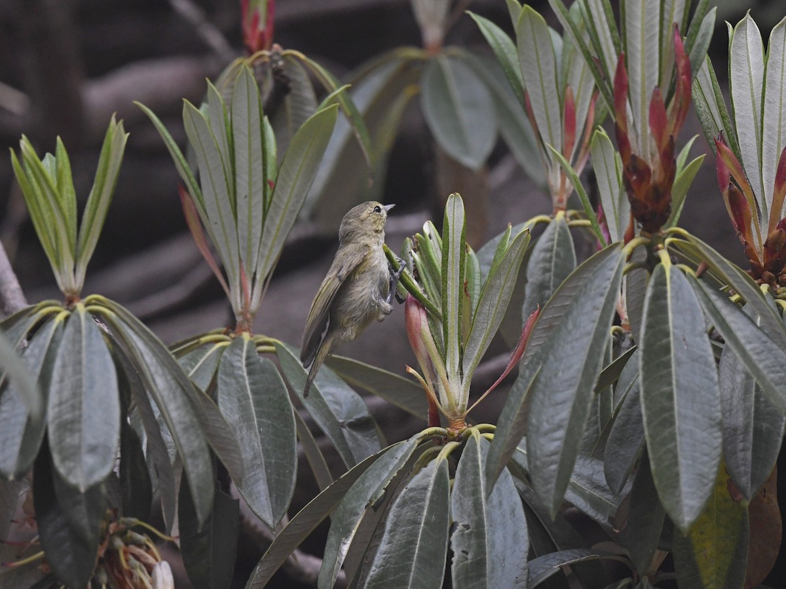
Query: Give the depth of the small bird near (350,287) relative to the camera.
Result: About 65.7 cm
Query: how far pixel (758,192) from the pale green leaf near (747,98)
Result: About 3.9 cm
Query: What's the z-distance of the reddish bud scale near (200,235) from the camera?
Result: About 60.2 cm
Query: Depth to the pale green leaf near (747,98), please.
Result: About 52.4 cm
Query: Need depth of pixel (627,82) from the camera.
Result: About 45.7 cm
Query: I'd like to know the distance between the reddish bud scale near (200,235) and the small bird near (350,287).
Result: About 9.1 cm
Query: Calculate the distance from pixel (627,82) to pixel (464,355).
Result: About 12.4 cm
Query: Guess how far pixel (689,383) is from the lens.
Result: About 42.6 cm
